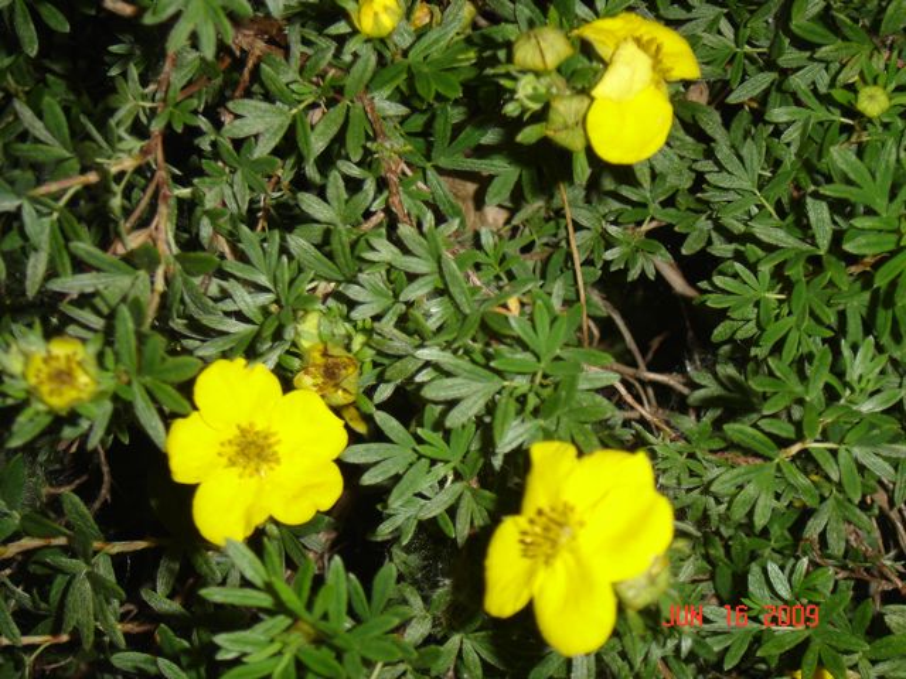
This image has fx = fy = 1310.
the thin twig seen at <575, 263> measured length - 3.3 centimetres
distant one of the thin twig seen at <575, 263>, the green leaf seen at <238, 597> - the thin twig
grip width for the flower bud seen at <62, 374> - 1.0 centimetres
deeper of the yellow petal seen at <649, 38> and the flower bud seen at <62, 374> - the yellow petal
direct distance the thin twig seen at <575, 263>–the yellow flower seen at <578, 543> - 7.4 centimetres
